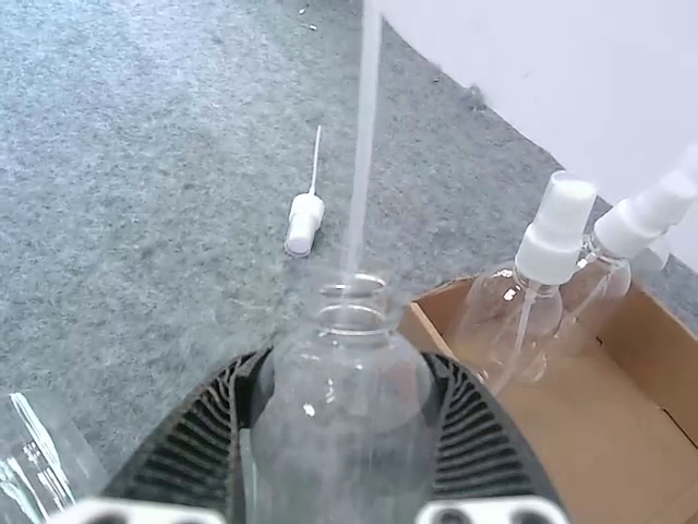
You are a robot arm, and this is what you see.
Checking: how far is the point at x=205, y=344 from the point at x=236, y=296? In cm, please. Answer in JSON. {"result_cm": 3.7}
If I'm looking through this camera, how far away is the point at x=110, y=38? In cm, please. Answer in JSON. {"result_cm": 45.7}
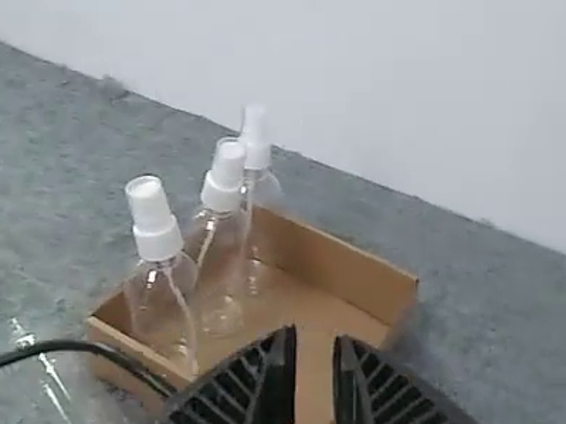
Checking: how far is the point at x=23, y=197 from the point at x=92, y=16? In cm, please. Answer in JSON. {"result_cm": 22.5}
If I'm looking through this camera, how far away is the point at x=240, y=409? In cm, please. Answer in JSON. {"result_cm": 10.5}
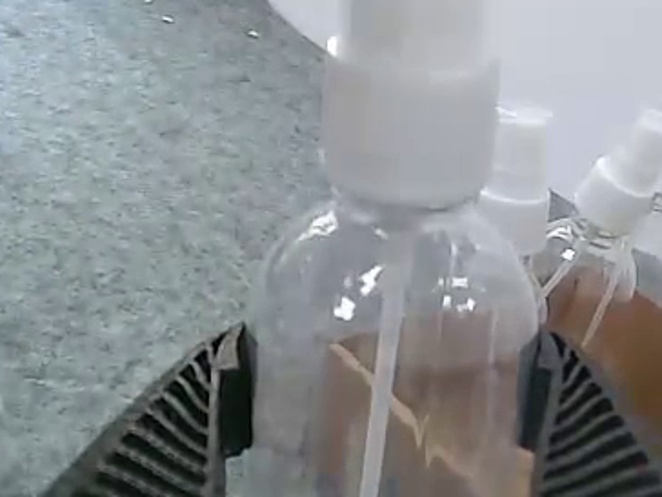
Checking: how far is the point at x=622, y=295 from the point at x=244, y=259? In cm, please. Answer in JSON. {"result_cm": 18.4}
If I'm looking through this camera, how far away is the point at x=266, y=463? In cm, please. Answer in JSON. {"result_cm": 13.1}
